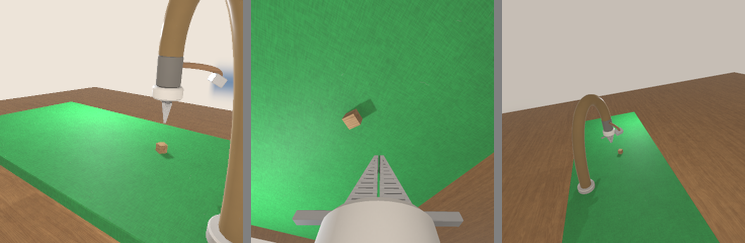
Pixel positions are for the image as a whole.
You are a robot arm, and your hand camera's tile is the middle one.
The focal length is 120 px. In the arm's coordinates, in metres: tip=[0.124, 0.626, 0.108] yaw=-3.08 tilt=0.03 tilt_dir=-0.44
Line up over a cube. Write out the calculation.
Cube: pixel (352, 119)
Where the gripper would land: (380, 117)
Error right in the image ≈ -0.051 m
Error up in the image ≈ 0.007 m
Image right, in the arm's axes = (cos(yaw), sin(yaw)) = (cos(-3.08), sin(-3.08)) = (-0.998, -0.062)
Image up, in the arm's axes = (-sin(yaw), cos(yaw)) = (0.062, -0.998)
Move = error right × image right + error up × image up = -0.051 × (-0.998, -0.062) + 0.007 × (0.062, -0.998) = (0.051, -0.004) m
Goal = tip + move = (0.124, 0.626) + (0.051, -0.004) = (0.175, 0.622) m
Length of the move = √(0.051² + (-0.004)²) = 0.051 m
Lined up before the move (within 0.02 m)? 0.051 ≥ 0.02, so no
